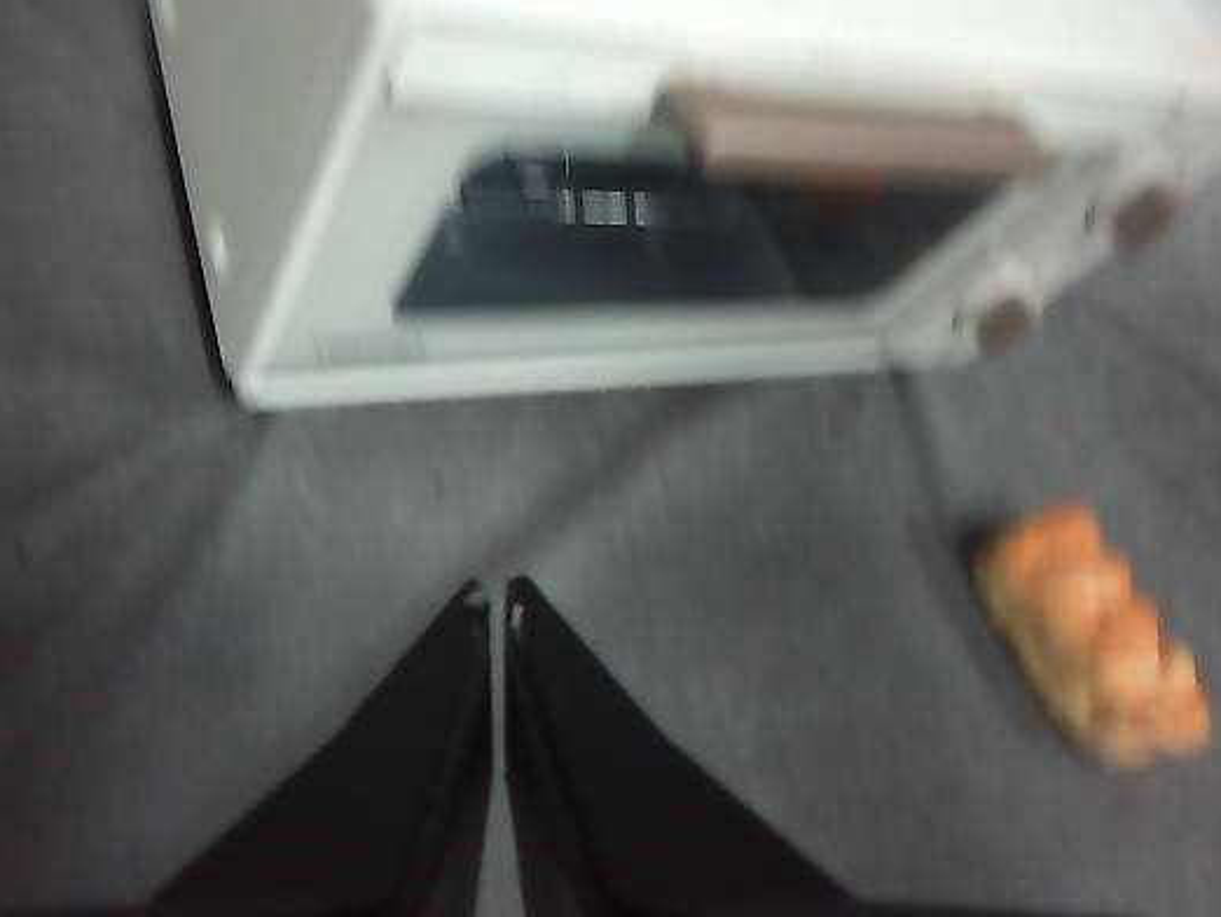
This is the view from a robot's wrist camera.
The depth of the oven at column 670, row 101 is 10.8 inches.
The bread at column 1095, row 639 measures 2.3 inches across.
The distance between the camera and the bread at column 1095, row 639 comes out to 17.0 inches.
